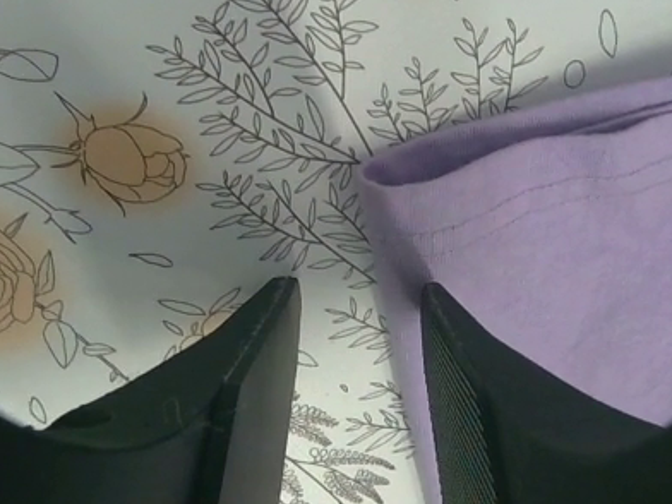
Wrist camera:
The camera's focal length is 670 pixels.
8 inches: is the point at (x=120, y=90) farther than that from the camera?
No.
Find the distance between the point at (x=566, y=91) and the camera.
149 millimetres, roughly.
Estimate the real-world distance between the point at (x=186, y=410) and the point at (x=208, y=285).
It's about 69 millimetres.
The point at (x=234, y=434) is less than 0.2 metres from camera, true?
Yes.
